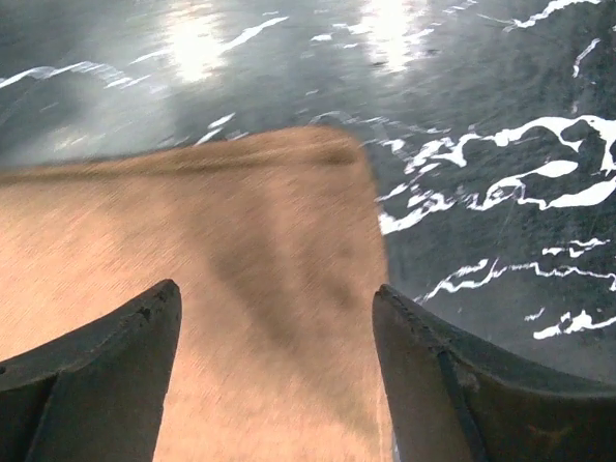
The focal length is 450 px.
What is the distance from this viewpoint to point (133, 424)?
3.87 inches

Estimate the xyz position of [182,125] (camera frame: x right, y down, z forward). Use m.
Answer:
(-0.047, -0.040, 0.166)

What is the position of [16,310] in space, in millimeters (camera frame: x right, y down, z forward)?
(-122, 33, 178)

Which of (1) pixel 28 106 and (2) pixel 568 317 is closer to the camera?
(1) pixel 28 106

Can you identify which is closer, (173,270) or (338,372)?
(173,270)

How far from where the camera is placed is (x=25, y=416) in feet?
0.185

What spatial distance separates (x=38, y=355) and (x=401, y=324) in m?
0.082

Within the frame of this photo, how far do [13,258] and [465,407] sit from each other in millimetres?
166

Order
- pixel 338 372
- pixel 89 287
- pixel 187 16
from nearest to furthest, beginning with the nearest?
pixel 187 16 < pixel 89 287 < pixel 338 372

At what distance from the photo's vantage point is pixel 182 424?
0.215 m

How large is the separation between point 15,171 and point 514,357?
0.180 m

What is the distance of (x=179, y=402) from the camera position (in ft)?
0.680

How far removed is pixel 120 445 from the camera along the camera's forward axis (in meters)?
0.091

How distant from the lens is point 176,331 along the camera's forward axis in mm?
138

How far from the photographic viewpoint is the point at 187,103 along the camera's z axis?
16.3cm

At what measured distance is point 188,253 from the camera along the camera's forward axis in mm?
174

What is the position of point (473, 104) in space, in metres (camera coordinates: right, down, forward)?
(0.062, -0.047, 0.172)

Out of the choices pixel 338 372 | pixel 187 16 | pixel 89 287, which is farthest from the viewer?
pixel 338 372

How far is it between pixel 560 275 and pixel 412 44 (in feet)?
0.398

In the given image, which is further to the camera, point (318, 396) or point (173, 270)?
point (318, 396)

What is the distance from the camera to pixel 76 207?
0.535 feet

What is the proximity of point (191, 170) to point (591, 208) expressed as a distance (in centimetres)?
16.5

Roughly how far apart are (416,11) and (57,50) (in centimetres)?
12.7
